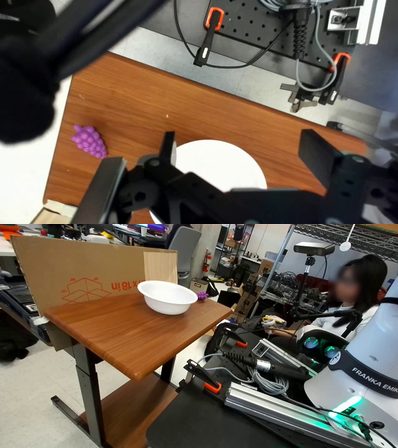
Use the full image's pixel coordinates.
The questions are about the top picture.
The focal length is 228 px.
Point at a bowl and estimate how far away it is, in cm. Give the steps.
Location: (217, 161)
Endpoints: (180, 145), (267, 186)
Apparent size = √((267 − 180)² + (186 − 145)²) = 96 px
True size ≈ 16.5 cm
Distance from the camera = focal length × true size / apparent size = 228 × 16.5 / 96 = 39.2 cm
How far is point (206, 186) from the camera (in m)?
0.090
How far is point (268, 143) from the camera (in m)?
0.449
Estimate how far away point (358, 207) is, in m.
0.077
